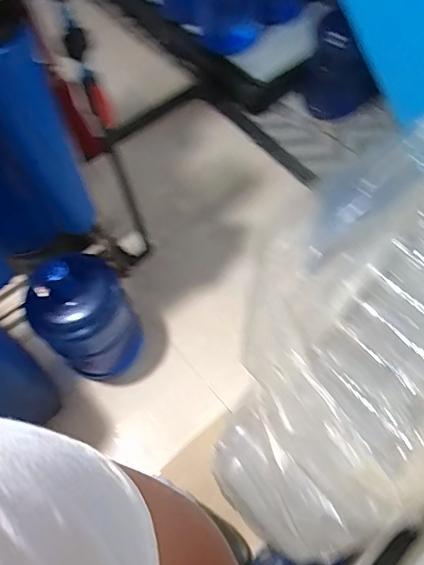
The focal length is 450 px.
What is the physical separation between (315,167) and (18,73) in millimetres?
1519

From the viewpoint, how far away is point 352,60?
1778 mm

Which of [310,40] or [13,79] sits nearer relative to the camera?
[13,79]

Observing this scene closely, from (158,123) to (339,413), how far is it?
1.817m

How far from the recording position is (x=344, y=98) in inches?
72.49

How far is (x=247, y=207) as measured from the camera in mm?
1609

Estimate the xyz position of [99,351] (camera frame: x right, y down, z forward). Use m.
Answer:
(-0.300, 0.184, 1.198)

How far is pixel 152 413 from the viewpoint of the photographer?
4.657 ft

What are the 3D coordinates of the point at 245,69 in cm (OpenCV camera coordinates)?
(14.9, -94.1, 197.6)

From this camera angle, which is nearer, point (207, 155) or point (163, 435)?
point (163, 435)

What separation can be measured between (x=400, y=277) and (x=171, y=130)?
1.557 meters

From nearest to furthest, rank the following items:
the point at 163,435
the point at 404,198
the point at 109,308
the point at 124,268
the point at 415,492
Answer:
the point at 415,492, the point at 404,198, the point at 109,308, the point at 163,435, the point at 124,268

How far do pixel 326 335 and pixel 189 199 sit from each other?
3.936 ft

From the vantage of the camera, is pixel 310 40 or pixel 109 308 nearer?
pixel 109 308

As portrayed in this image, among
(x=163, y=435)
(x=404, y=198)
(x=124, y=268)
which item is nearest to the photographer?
(x=404, y=198)

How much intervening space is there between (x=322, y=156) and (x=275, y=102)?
315 millimetres

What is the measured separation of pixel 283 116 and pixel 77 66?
1257 millimetres

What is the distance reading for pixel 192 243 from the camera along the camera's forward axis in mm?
1547

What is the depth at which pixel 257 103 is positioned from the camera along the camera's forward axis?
1.966m

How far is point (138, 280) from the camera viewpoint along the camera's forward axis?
1.520 m

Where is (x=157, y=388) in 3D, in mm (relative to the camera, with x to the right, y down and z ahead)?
(-174, 338, 1430)

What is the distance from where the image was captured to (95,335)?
1131 mm

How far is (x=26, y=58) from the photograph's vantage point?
28.79 inches
